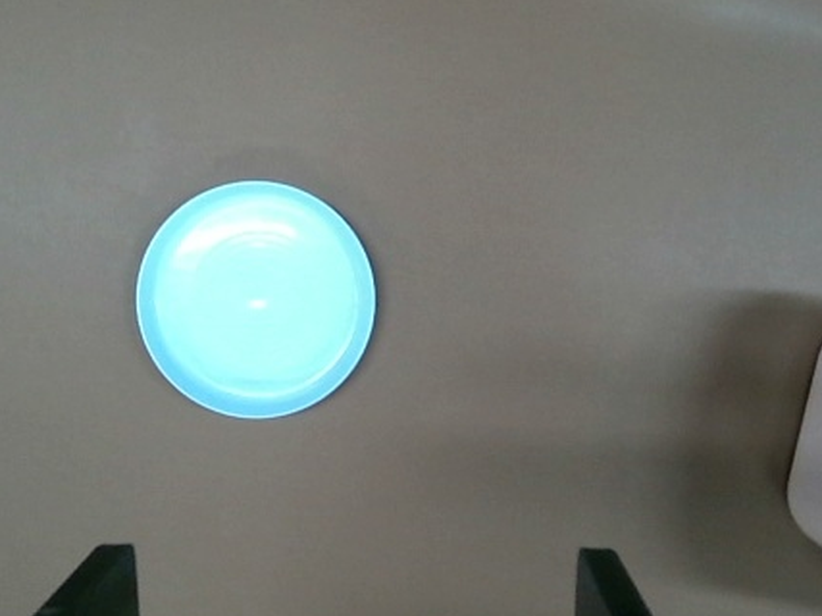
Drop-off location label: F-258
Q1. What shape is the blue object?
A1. Round, like a disc

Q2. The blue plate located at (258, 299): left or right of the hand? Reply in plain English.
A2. Compared with the jaws, the blue plate located at (258, 299) is off to the left.

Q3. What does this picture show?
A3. A light blue plate lies on a plain grey-brown surface, with two dark gripper fingertips at the bottom edge and part of a pale object at the right.

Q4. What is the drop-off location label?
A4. The drop-off location label is F-258.

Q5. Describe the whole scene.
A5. A shiny light blue plate sits on the left side of a plain grey-brown surface. Two dark gripper fingertips poke in from the bottom edge. At the right edge, part of a pale object with a rounded corner is visible, with a soft shadow beside it.

